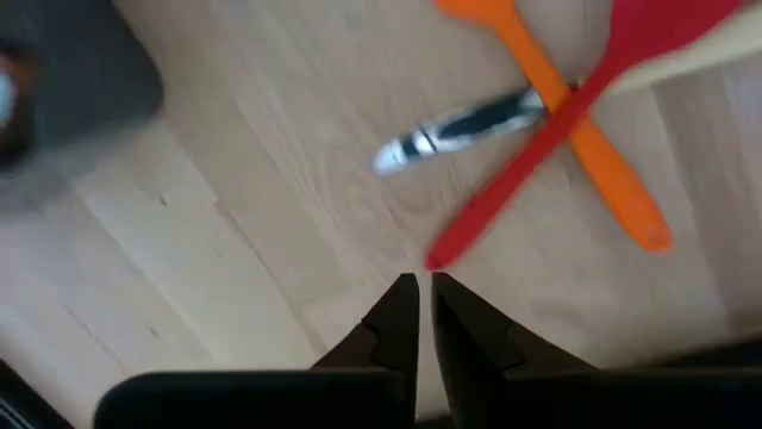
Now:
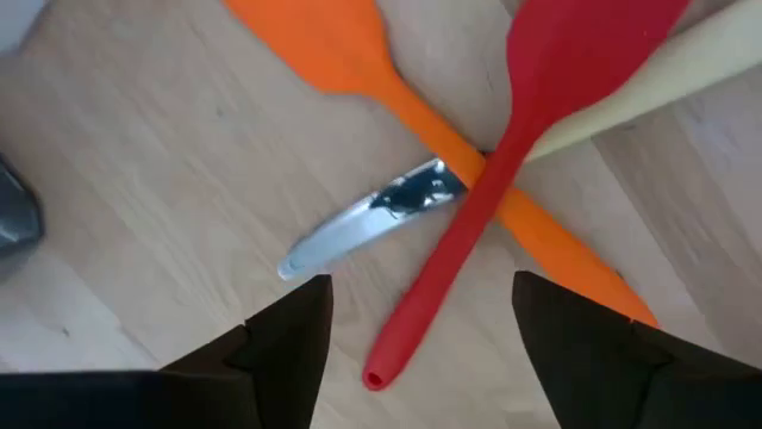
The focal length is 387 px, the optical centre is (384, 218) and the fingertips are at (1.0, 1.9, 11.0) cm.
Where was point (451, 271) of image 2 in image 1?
[520, 179]
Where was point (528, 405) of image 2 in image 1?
[552, 294]
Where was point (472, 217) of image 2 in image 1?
[547, 138]
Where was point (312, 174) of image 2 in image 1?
[418, 85]
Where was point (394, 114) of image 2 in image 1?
[504, 45]
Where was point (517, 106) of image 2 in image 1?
[608, 50]
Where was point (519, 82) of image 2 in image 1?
[614, 30]
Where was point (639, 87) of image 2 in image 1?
[703, 46]
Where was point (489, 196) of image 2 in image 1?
[567, 122]
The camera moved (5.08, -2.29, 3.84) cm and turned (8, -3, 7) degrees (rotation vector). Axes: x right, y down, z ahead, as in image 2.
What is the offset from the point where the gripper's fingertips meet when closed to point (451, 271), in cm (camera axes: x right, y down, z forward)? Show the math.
Same point in image 1: (520, 179)
Lens distortion: small
With the camera's turn undone = (520, 179) rotated by (-8, 3, -7) degrees = (540, 215)
Shift in x = 540 - 451 = 89 px
Pixels from centre = 540 - 384 = 156 px
Depth = (focal length × move right - pixels from centre × move ahead) / shift = (387 × 5.08 - 156 × 3.84) / 89 = (1965.96 - 599.04) / 89 = 1366.92 / 89 = 15.4 cm
Right of the camera = (x - centre x) × depth / focal length = (451 - 384) × 15.4 / 387 = 2.7 cm
Down from the camera = (y - centre y) × depth / focal length = (271 - 218) × 15.4 / 387 = 2.1 cm
Offset = (right, down, depth) - fingertips = (2.7, 2.1, 15.4) - (1.0, 1.9, 11.0) = (1.7, 0.2, 4.4) cm
Is that point where the fingertips would close? no
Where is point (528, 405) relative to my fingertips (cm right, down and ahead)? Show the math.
Same point in image 1: (552, 294)
Lens distortion: small
With the camera's turn undone = (552, 294) rotated by (-8, 3, -7) degrees = (595, 331)
Shift in y = 331 - 405 = -74 px
Pixels from centre = 331 - 218 = 113 px
Depth = (focal length × move down - pixels from centre × move ahead) / shift = (387 × (-2.29) - 113 × 3.84) / (-74) = (-886.23 - 433.92) / (-74) = -1320.15 / (-74) = 17.8 cm
Right of the camera = (x - centre x) × depth / focal length = (528 - 384) × 17.8 / 387 = 6.6 cm
Down from the camera = (y - centre y) × depth / focal length = (405 - 218) × 17.8 / 387 = 8.6 cm
Offset = (right, down, depth) - fingertips = (6.6, 8.6, 17.8) - (1.0, 1.9, 11.0) = (5.6, 6.7, 6.8) cm
Is that point where the fingertips would close? no
